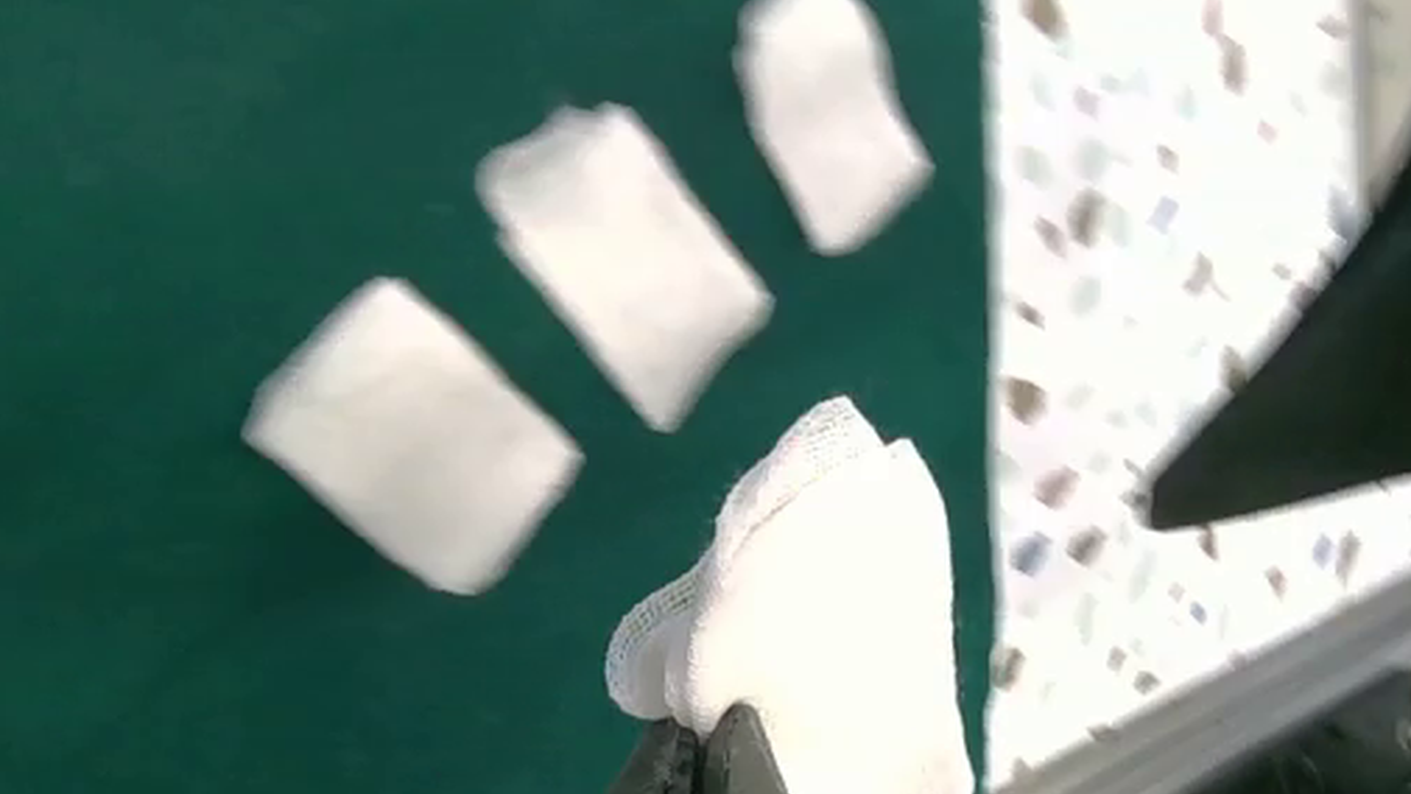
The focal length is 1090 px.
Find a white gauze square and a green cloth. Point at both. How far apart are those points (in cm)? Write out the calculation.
White gauze square: pixel (392, 415), depth ≈ 24.3 cm
Green cloth: pixel (169, 719), depth ≈ 23.1 cm
Offset in the image plane ≈ 7.9 cm
Depth offset = 24.3 - 23.1 = 1.2 cm
Distance = √(offset in the image plane² + depth offset²) = √(7.9² + 1.2²) = 8.0 cm
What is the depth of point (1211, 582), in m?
0.468
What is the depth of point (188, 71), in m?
0.215
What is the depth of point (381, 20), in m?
0.234
